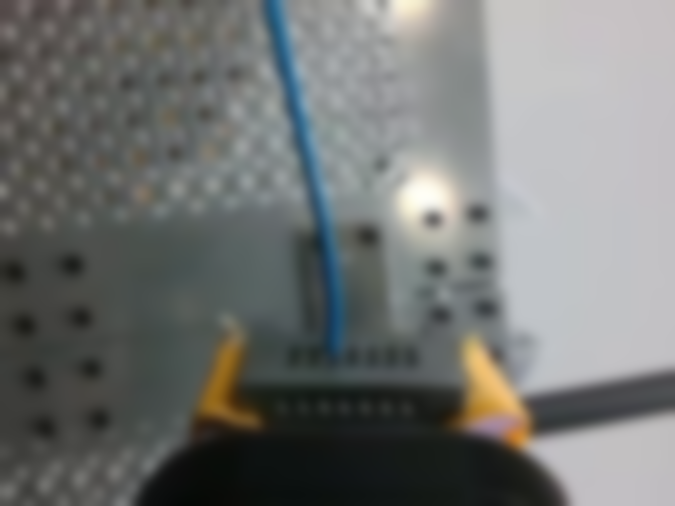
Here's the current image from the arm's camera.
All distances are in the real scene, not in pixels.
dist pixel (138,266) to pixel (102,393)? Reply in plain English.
Around 77 millimeters, point to point.

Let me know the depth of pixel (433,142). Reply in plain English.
It's 384 millimeters away.

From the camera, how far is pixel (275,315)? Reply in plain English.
Approximately 379 millimeters.

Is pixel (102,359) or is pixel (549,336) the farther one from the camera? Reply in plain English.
Pixel (549,336) lies farther out.

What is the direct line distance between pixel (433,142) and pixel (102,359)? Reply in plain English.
Approximately 233 millimeters.

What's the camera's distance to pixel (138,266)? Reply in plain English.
Pixel (138,266) sits about 364 millimeters away.

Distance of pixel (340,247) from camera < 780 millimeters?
Yes.

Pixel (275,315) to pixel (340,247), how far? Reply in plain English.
I get 56 millimeters.

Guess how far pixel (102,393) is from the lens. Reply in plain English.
Roughly 368 millimeters.

